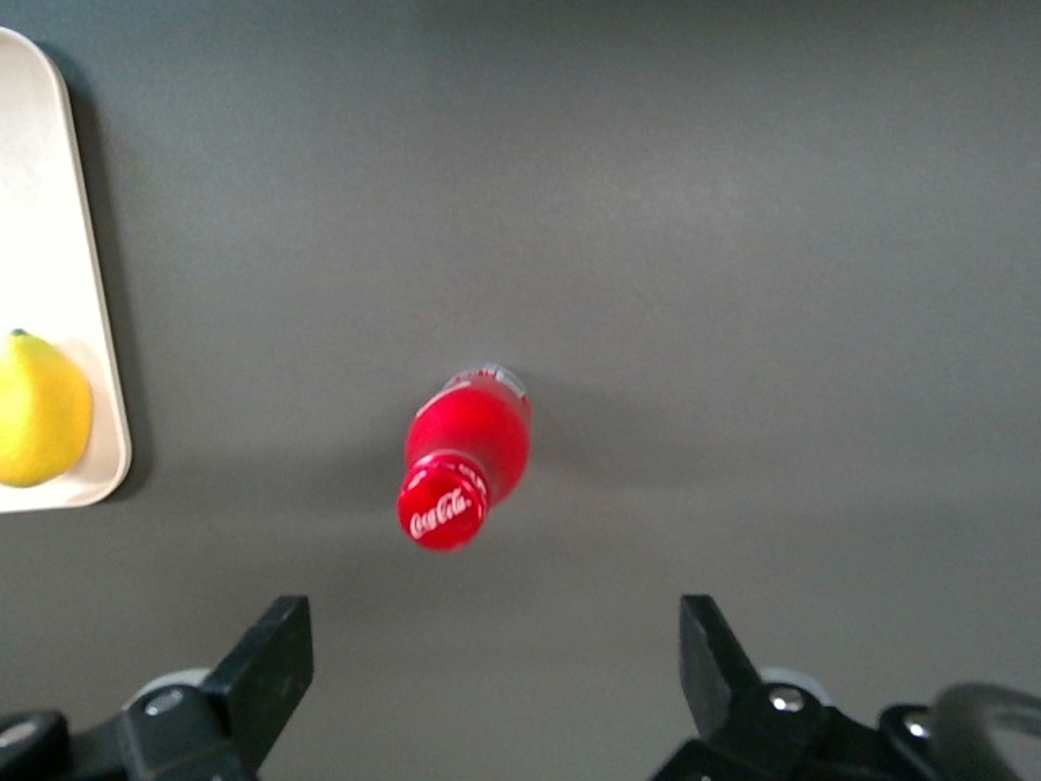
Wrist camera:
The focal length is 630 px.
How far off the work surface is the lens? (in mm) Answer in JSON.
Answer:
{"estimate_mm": 352}
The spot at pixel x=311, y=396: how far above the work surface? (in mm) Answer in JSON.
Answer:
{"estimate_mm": 0}
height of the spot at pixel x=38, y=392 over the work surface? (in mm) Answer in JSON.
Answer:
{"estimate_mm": 34}
